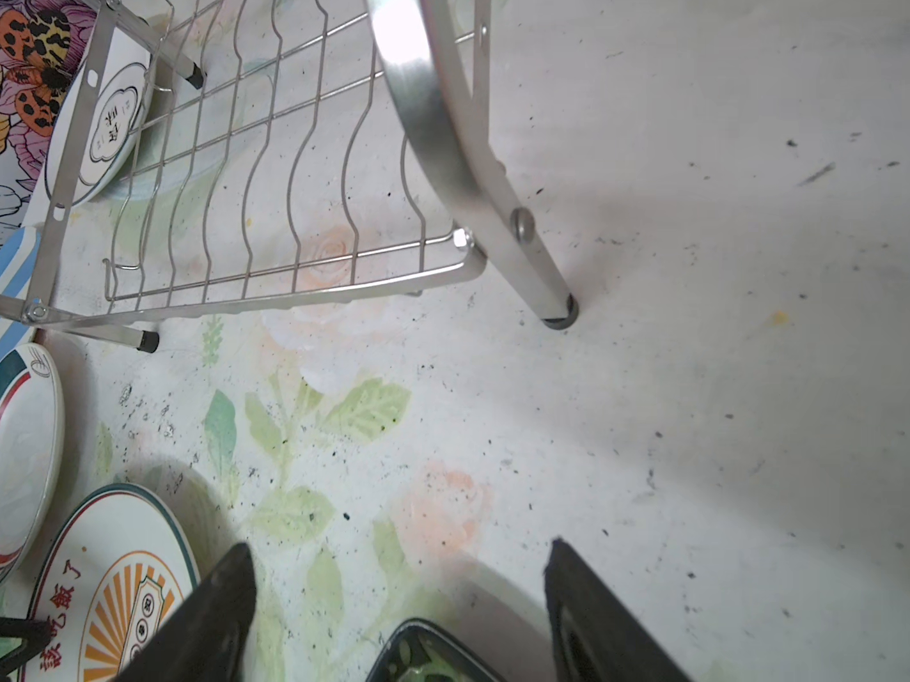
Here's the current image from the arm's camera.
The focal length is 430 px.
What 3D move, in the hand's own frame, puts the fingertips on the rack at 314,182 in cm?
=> 5.1cm left / 3.7cm up / 22.8cm forward
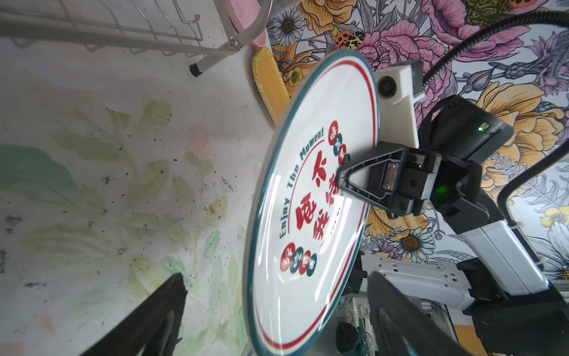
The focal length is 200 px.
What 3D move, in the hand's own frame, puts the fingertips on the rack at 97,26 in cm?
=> 16.8cm left / 11.8cm up / 16.8cm forward
